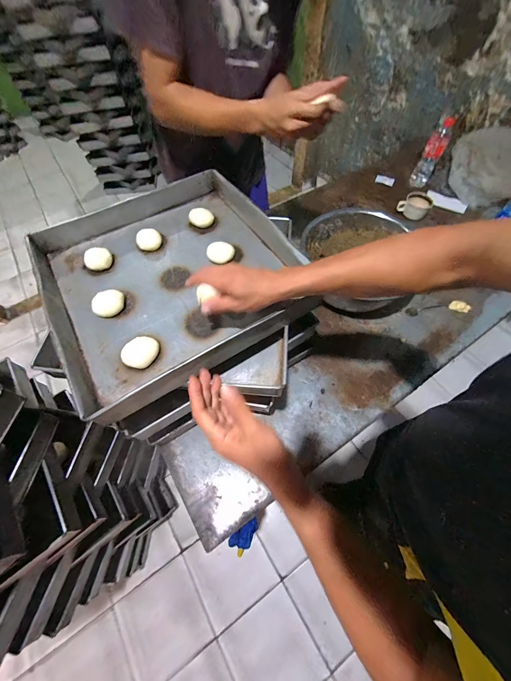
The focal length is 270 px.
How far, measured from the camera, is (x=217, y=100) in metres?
0.58

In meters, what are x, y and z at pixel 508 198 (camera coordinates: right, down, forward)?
(0.920, -0.518, 0.973)

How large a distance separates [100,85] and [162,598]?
3041 mm

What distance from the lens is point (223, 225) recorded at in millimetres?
657

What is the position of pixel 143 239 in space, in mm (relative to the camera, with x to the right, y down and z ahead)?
(-257, -231, 612)

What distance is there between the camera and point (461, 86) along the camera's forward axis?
130.6 centimetres

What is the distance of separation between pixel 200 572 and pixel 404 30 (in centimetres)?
279.3

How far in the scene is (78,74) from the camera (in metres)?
1.85

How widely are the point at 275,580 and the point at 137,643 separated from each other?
55.0cm

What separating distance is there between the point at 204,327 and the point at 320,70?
7.716 feet

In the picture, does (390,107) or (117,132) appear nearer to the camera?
(390,107)

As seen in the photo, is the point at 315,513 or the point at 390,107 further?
the point at 390,107

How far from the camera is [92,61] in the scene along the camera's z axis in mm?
1805

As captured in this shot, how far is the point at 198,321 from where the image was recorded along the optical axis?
1.693ft

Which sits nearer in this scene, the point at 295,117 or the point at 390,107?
the point at 295,117

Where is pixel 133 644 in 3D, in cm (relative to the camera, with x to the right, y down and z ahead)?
(-45.5, 113.0, 99.3)

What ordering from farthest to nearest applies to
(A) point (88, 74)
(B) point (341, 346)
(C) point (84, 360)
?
(A) point (88, 74), (B) point (341, 346), (C) point (84, 360)

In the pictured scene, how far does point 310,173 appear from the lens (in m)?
2.32

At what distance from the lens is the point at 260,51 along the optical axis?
642mm

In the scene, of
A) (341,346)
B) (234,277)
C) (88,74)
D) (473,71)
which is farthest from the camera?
(88,74)

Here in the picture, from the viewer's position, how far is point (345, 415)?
656 mm

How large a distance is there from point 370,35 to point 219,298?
6.948 feet

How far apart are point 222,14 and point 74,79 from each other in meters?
2.10
